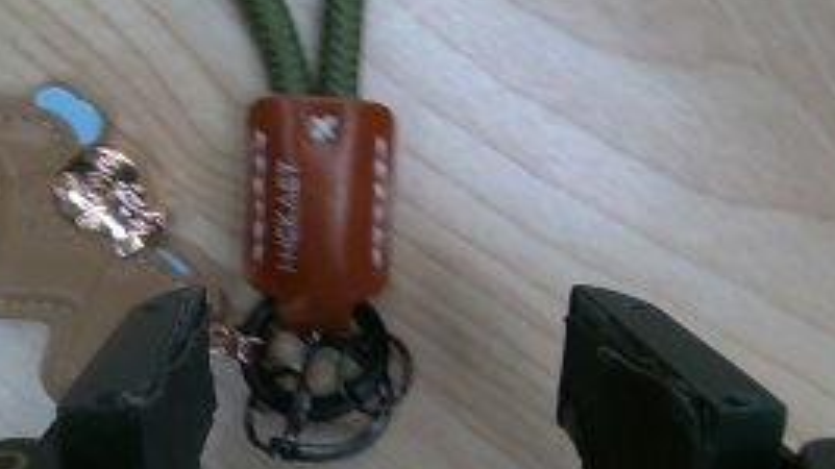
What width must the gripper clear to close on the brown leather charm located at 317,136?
0.9 in

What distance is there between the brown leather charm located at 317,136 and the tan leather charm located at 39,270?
2.1 in

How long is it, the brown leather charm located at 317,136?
1.5 in

